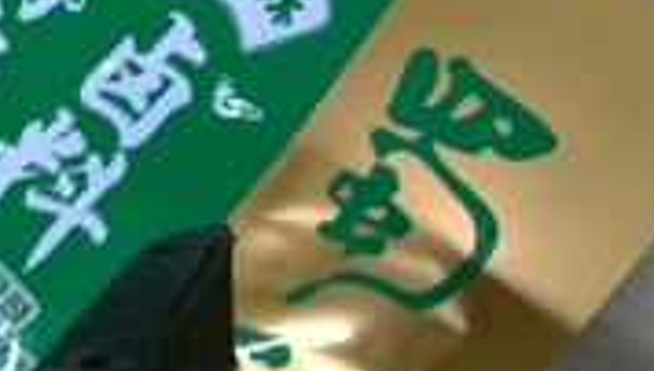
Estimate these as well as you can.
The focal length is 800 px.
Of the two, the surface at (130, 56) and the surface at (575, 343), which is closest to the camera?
surface at (575, 343)
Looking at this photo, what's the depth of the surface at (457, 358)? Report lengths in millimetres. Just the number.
130
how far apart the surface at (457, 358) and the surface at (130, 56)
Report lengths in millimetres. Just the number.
86
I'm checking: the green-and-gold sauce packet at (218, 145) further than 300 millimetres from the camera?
no
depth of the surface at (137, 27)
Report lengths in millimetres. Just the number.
161
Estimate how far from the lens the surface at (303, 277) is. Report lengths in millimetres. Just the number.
140
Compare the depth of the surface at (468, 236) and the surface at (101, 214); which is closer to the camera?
surface at (468, 236)
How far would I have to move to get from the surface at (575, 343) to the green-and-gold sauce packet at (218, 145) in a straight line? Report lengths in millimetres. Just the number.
74
